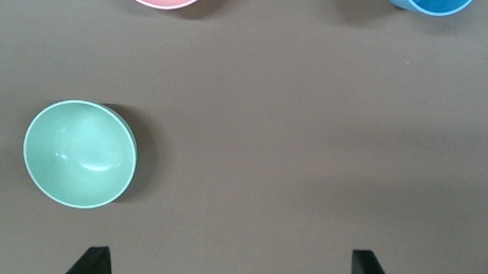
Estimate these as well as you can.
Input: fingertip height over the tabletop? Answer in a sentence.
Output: The tips are 14.5 inches up.
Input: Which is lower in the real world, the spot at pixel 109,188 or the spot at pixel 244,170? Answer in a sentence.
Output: It's the spot at pixel 244,170.
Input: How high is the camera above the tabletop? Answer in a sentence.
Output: It's 20.4 inches up.
